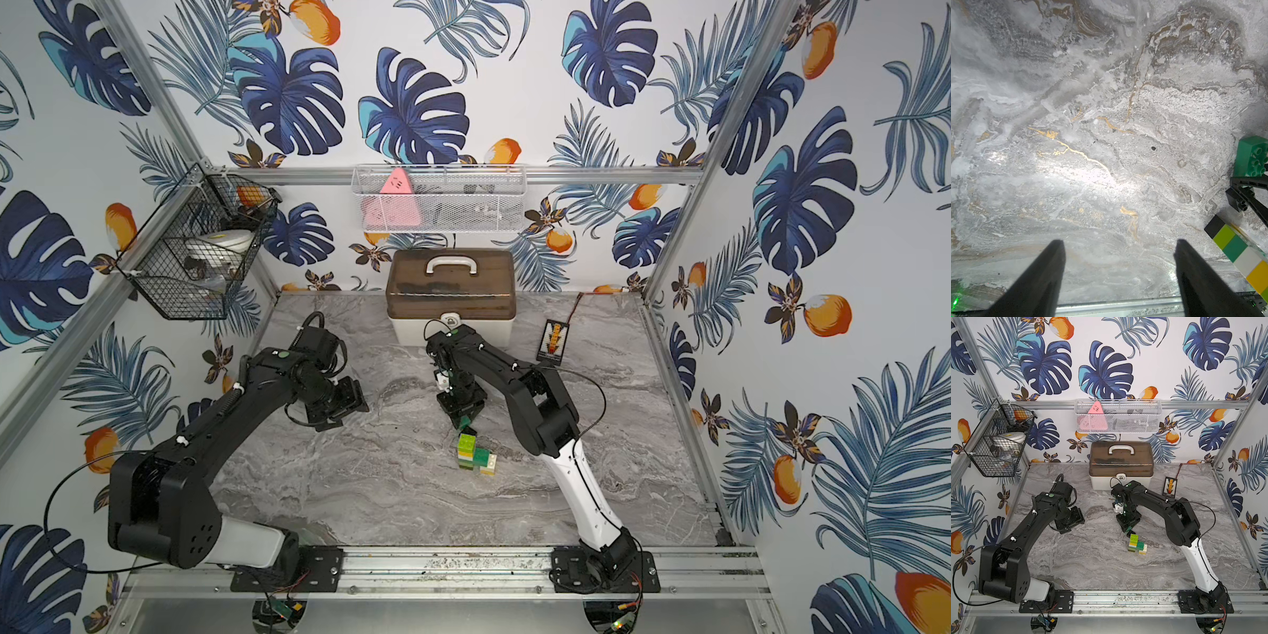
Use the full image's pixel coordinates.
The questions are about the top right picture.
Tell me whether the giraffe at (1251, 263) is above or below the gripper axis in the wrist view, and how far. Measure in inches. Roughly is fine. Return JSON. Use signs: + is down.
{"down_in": 5}
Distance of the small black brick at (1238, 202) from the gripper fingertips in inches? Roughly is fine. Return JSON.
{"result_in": 10}
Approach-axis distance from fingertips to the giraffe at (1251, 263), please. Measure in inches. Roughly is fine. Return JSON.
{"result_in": 3}
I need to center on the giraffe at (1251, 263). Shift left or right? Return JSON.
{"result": "right"}
